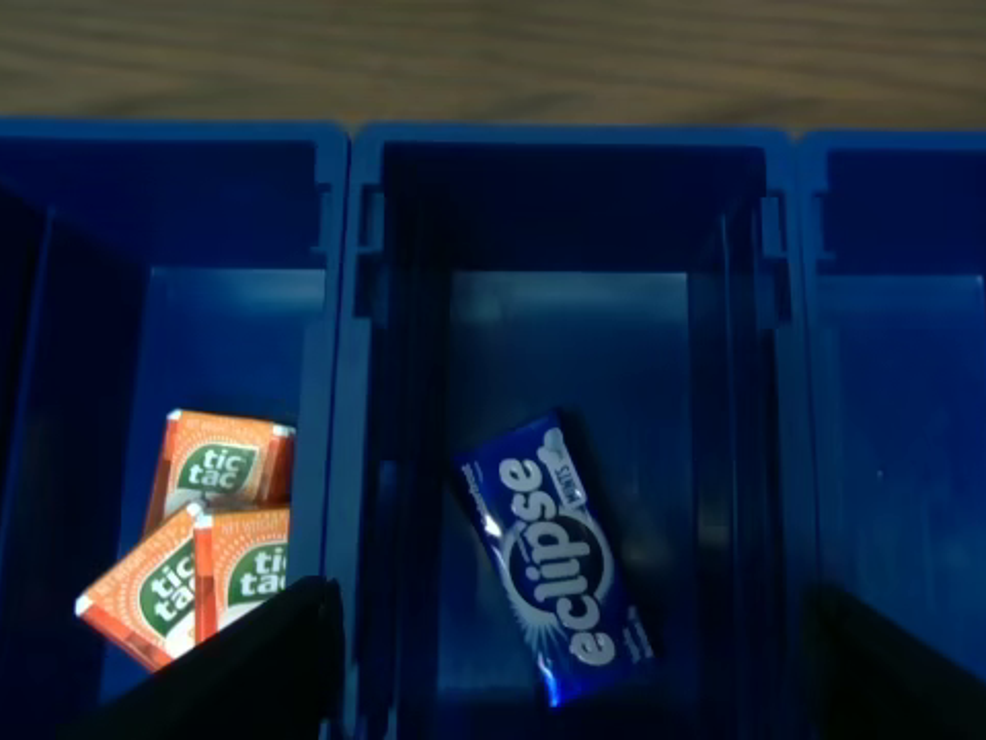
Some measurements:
What's the actual width across the glossy dark-blue rectangular mint pack at pixel (520, 479), in centimetres?
3.1 cm.

The glossy dark-blue rectangular mint pack at pixel (520, 479) — real length, in centimetres?
7.3 cm.

From where this photo was taken, how far away is the glossy dark-blue rectangular mint pack at pixel (520, 479), in centimetres?
19.2 cm.

